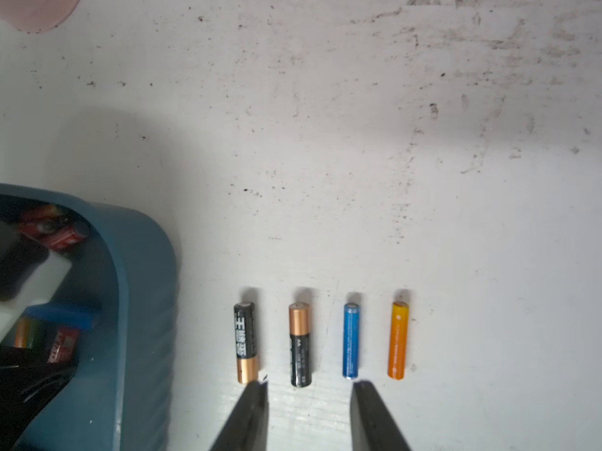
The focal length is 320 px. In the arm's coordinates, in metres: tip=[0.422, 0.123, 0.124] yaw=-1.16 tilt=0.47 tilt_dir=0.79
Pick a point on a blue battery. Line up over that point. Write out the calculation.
Blue battery: pixel (353, 312)
Going straight down, the gripper lands at: (336, 294)
Offset right in the picture ≈ 0.011 m
Offset up in the picture ≈ -0.008 m
Picture right, in the arm's axes = (cos(yaw), sin(yaw)) = (cos(-1.16), sin(-1.16)) = (0.399, -0.917)
Picture up, in the arm's axes = (-sin(yaw), cos(yaw)) = (0.917, 0.399)
Move = offset right · picture right + offset up · picture up = 0.011 · (0.399, -0.917) + (-0.008) · (0.917, 0.399) = (-0.003, -0.013) m
New position = tip + move = (0.422, 0.123) + (-0.003, -0.013) = (0.419, 0.110) m
Distance to move = √((-0.003)² + (-0.013)²) = 0.013 m
Lined up before moving (within 0.02 m)? 0.013 < 0.02, so yes
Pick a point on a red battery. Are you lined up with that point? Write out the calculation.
Red battery: pixel (66, 340)
Going straight down, the gripper lands at: (336, 294)
Offset right in the picture ≈ -0.202 m
Offset up in the picture ≈ -0.042 m
Picture right, in the arm's axes = (cos(yaw), sin(yaw)) = (cos(-1.16), sin(-1.16)) = (0.399, -0.917)
Picture up, in the arm's axes = (-sin(yaw), cos(yaw)) = (0.917, 0.399)
Move = offset right · picture right + offset up · picture up = -0.202 · (0.399, -0.917) + (-0.042) · (0.917, 0.399) = (-0.119, 0.168) m
New position = tip + move = (0.422, 0.123) + (-0.119, 0.168) = (0.303, 0.291) m
Distance to move = √((-0.119)² + 0.168²) = 0.206 m
Lined up (within 0.02 m)? 0.206 ≥ 0.02, so no
